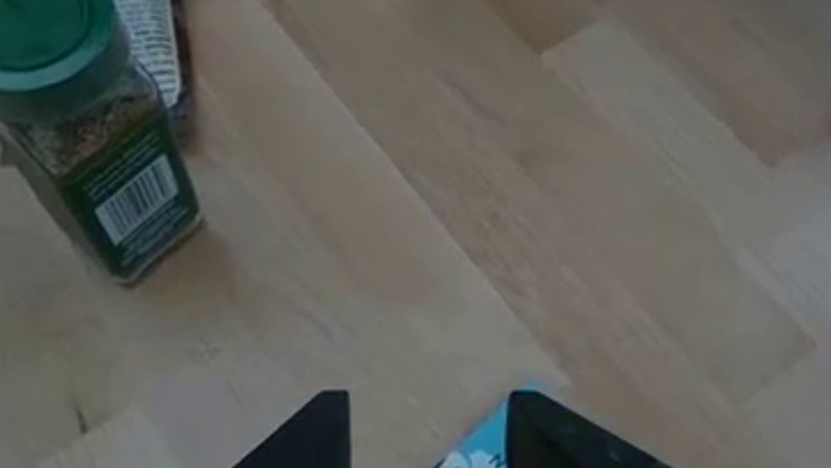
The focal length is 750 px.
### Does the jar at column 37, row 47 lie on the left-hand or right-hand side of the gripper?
Left

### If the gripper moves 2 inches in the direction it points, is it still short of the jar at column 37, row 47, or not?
Yes

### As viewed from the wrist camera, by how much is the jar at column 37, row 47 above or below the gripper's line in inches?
1.8 inches up

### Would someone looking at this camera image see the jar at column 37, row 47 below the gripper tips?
No

